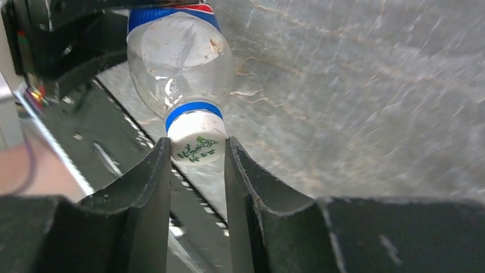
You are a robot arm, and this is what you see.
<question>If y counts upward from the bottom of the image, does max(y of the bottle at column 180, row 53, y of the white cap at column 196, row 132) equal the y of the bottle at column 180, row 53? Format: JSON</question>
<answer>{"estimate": "yes"}</answer>
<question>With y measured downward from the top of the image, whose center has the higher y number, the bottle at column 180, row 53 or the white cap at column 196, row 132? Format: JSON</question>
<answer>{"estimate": "the white cap"}</answer>
